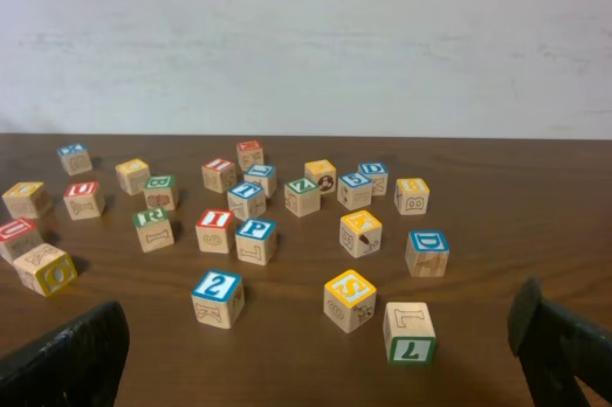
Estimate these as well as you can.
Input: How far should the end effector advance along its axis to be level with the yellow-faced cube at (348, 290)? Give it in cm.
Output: 15.5
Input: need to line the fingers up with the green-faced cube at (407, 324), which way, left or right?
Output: right
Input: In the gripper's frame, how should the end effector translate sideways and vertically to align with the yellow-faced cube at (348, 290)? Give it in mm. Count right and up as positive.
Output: [24, -110]
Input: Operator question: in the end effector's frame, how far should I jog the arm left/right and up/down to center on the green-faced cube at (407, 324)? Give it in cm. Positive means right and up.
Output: [6.3, -11.7]
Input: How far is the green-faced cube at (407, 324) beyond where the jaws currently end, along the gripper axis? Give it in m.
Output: 0.127
